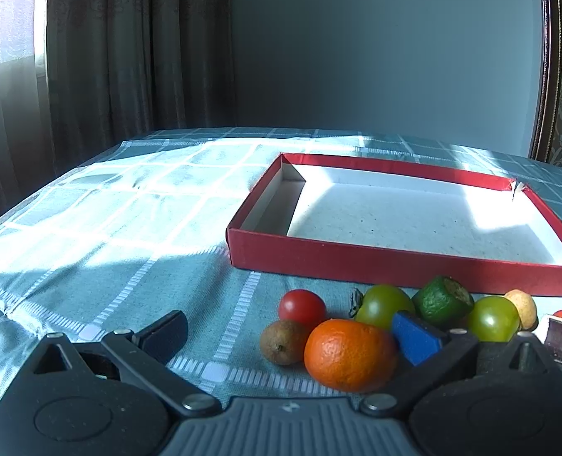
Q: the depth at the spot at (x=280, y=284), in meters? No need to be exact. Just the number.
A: 0.22
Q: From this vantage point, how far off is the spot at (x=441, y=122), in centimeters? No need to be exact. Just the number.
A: 99
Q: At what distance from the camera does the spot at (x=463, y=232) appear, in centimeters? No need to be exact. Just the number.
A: 27
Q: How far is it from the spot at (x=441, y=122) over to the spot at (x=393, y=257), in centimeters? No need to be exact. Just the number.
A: 104
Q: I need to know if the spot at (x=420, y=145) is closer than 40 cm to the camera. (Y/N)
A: N
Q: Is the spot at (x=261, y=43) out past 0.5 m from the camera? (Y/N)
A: Y
